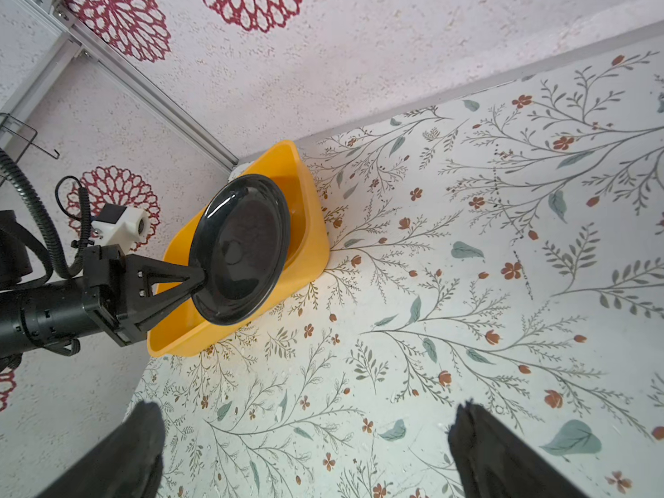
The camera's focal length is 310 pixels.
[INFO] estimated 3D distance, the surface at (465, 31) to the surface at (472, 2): 1.2 inches
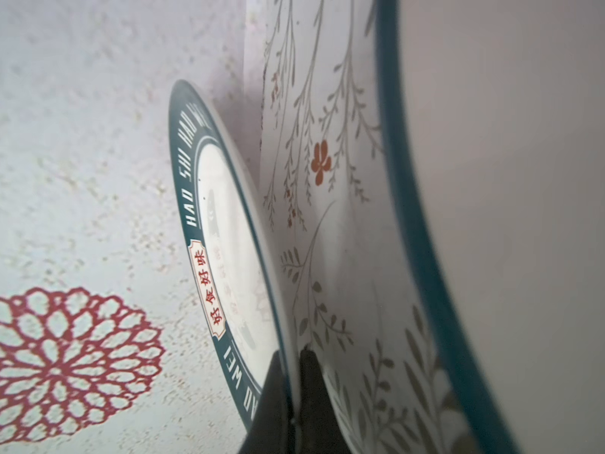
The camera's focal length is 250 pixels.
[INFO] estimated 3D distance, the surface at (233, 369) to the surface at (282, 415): 5.2 inches
